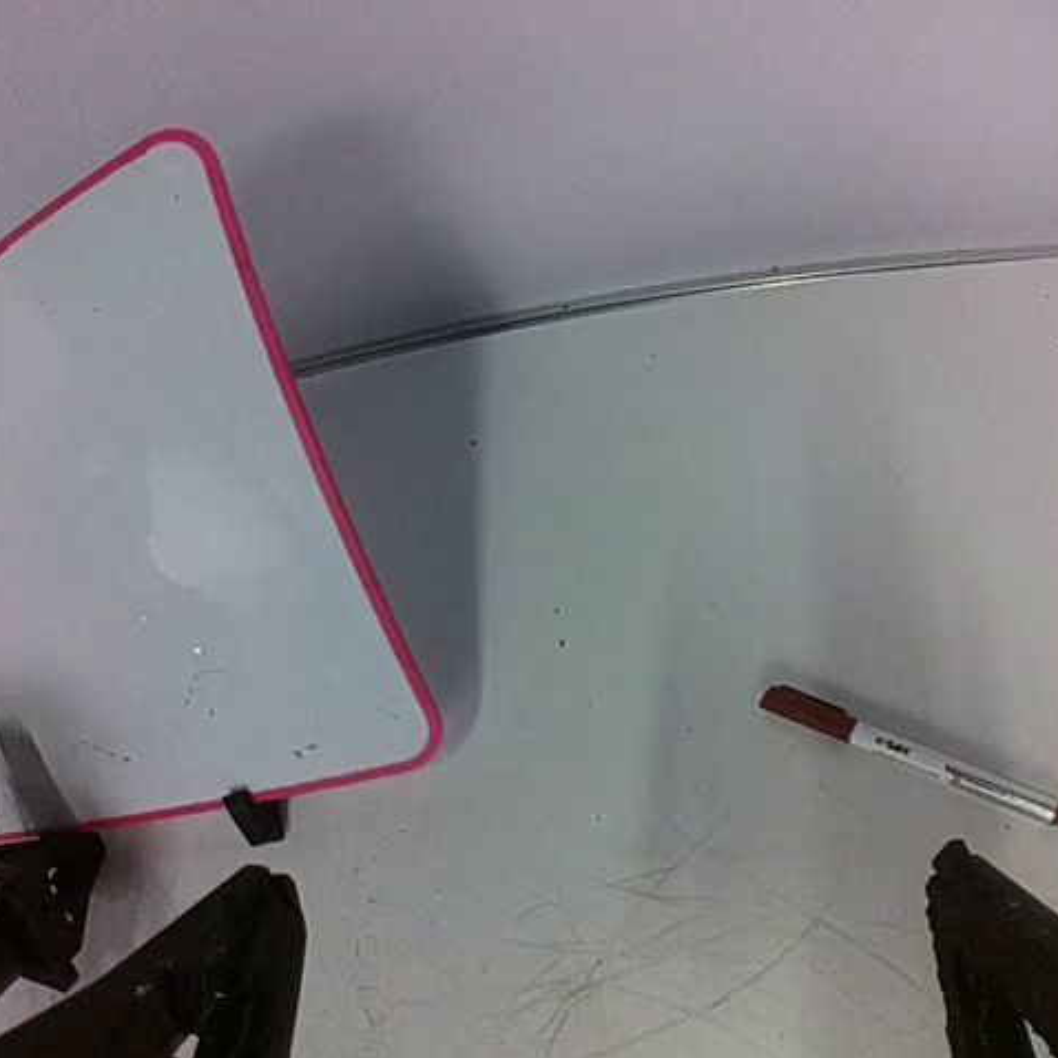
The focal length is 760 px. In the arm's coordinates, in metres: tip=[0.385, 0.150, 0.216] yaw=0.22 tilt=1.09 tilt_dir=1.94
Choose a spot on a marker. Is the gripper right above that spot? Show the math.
Marker: pixel (784, 702)
Going straight down, the gripper lands at: (769, 964)
Offset right in the picture: about 0.017 m
Offset up in the picture: about 0.109 m
Picture right, in the arm's axes = (cos(yaw), sin(yaw)) = (cos(0.22), sin(0.22)) = (0.976, 0.218)
Picture up, in the arm's axes = (-sin(yaw), cos(yaw)) = (-0.218, 0.976)
Move = offset right * picture right + offset up * picture up = 0.017 * (0.976, 0.218) + 0.109 * (-0.218, 0.976) = (-0.007, 0.110) m
Goal = tip + move = (0.385, 0.150) + (-0.007, 0.110) = (0.378, 0.260) m
Length of the move = sqrt((-0.007)^2 + 0.110^2) = 0.110 m
Lined up (within 0.02 m)? 0.110 >= 0.02, so no
